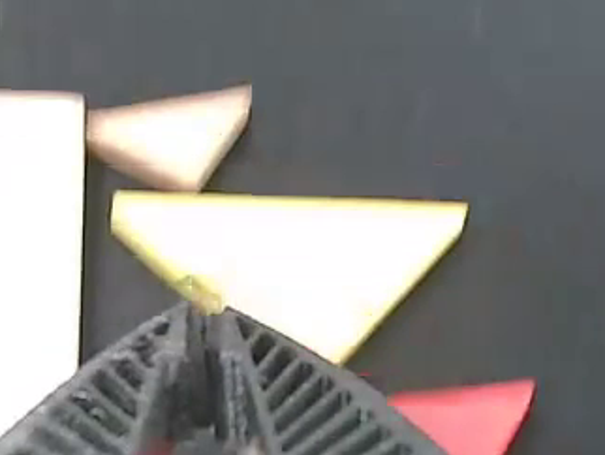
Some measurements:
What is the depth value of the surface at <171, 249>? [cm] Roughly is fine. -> 23 centimetres.
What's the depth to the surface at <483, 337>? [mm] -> 237 millimetres.
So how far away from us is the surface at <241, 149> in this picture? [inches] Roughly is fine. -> 10 inches.
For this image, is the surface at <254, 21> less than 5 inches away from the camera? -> No.
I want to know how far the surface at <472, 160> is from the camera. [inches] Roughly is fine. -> 11 inches.
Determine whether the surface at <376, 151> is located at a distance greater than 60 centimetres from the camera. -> No.
